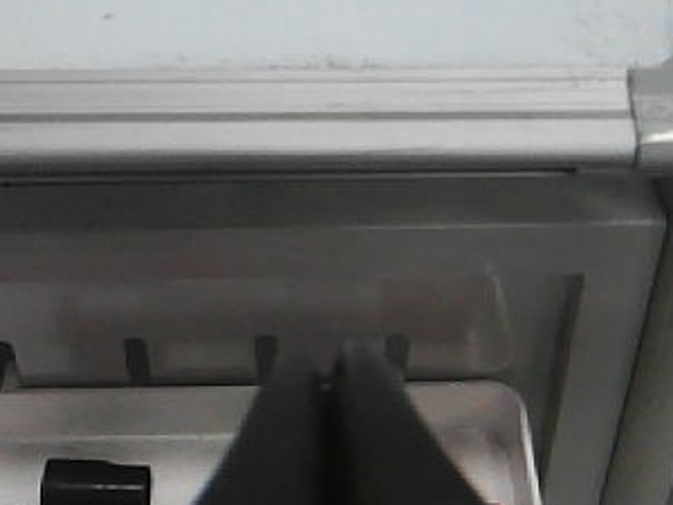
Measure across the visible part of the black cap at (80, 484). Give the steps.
Actual size ≈ 3.2 cm
Opposite edges: (41, 484), (151, 484)
Size in pixels = 151 - 41 = 110 px
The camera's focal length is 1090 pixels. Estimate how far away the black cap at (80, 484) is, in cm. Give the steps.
Distance = focal length × actual size / size in pixels = 1090 × 3.2 / 110 = 31.7 cm
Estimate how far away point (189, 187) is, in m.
0.266
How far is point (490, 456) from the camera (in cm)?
35.0
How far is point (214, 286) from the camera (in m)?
0.306
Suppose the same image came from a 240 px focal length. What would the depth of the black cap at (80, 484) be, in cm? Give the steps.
Distance = focal length × actual size / size in pixels = 240 × 3.2 / 110 = 7.0 cm
